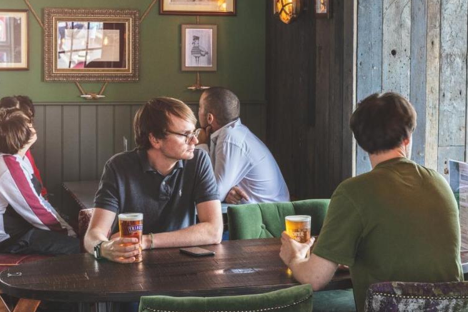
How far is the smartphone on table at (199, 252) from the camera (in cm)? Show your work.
Endpoints: (179, 251), (215, 253)
Physical size ≈ 12.5 cm
Size in the image = √((215 − 179)² + (253 − 251)²) = 36 px
Focal length ≈ 810 px
Distance = focal length × physical size ÷ size in the image = 810 × 12.5 ÷ 36 = 281.2 cm
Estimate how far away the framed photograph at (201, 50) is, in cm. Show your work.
Endpoints: (198, 24), (198, 71)
Physical size ≈ 31.9 cm
Size in the image = 71 − 24 = 47 px
Distance = focal length × physical size ÷ size in the image = 810 × 31.9 ÷ 47 = 549.8 cm
